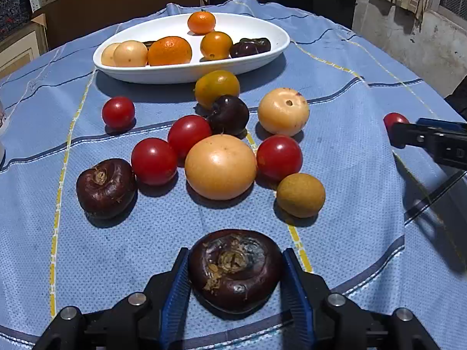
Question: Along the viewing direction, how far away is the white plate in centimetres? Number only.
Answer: 31.4

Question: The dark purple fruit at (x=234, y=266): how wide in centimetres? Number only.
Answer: 4.3

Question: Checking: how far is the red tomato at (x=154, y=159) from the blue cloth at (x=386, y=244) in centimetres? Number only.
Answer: 15.5

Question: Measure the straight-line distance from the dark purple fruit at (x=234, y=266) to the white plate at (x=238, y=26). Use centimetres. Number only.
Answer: 37.3

